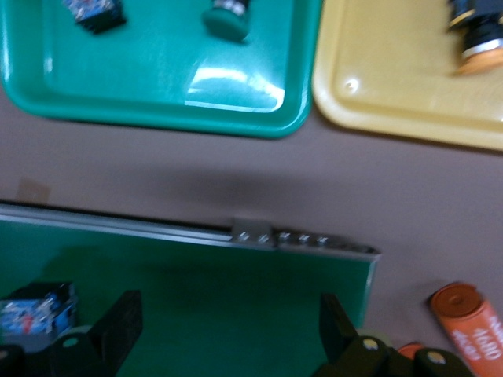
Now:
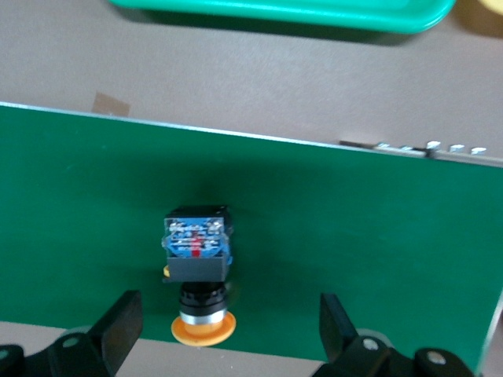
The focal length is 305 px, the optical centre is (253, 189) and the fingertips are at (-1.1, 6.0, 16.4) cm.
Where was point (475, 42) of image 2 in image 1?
[336, 138]
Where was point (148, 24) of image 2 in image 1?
[63, 124]
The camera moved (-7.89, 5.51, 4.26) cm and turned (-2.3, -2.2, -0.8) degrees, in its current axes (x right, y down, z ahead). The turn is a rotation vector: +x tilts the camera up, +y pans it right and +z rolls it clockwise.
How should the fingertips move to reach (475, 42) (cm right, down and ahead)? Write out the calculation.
Match in image 1: (336, 138)
Lens distortion: small
Corrected for the turn = (336, 138) rotated by (2.3, 2.2, 0.8) degrees = (350, 126)
Disparity in x = 350 - 475 = -125 px
Pixels from centre = 350 - 253 = 97 px
Depth = (focal length × move right - pixels from centre × move ahead) / disparity = (305 × (-7.89) - 97 × 4.26) / (-125) = (-2406.45 - 413.22) / (-125) = -2819.67 / (-125) = 22.6 cm
Right of the camera ≈ 16.7 cm
Down from the camera ≈ -11.0 cm
From the fingertips = (right, down, depth) - fingertips = (16.7, -11.0, 22.6) - (-1.1, 6.0, 16.4) = (17.8, -17.0, 6.2) cm
Between the fingers? no
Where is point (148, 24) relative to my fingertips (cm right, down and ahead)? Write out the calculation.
Match in image 1: (63, 124)
Lens distortion: small
Corrected for the turn = (63, 124) rotated by (2.3, 2.2, 0.8) degrees = (78, 110)
Disparity in y = 110 - 24 = 86 px
Pixels from centre = 110 - 189 = -79 px
Depth = (focal length × move down - pixels from centre × move ahead) / disparity = (305 × 5.51 - (-79) × 4.26) / 86 = (1680.55 - (-336.54)) / 86 = 2017.09 / 86 = 23.5 cm
Right of the camera ≈ -8.2 cm
Down from the camera ≈ -12.9 cm
From the fingertips = (right, down, depth) - fingertips = (-8.2, -12.9, 23.5) - (-1.1, 6.0, 16.4) = (-7.1, -18.9, 7.1) cm
Between the fingers? no
